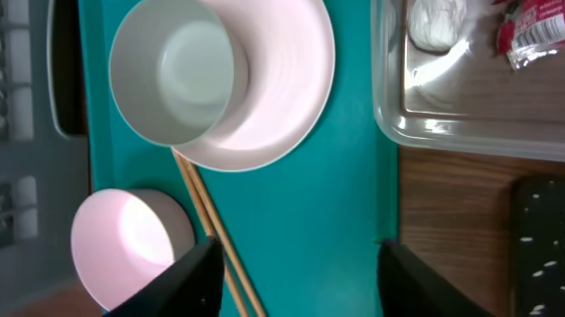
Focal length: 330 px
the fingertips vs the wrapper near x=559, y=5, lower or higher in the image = Lower.
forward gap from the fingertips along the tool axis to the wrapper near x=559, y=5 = 157 mm.
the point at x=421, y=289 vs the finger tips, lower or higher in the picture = Lower.
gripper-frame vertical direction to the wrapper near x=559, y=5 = Up.
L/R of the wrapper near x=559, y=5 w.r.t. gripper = Right.
